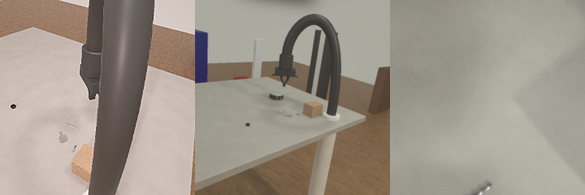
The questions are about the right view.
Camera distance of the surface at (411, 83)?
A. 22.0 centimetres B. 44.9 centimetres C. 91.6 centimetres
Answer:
A.
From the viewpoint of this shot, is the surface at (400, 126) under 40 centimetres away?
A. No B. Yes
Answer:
B.
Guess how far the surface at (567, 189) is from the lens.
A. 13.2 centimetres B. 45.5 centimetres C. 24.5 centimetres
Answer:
C.
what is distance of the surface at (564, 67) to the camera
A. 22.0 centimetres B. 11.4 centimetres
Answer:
A.
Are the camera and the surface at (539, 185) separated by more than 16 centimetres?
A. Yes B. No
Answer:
A.
